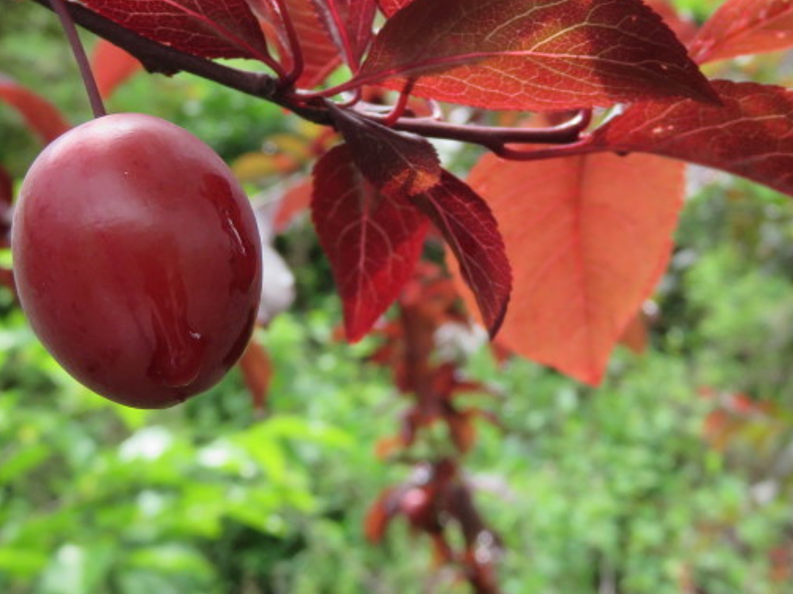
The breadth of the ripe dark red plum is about 2.2 cm.
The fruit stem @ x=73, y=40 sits 9.3 cm from the camera.
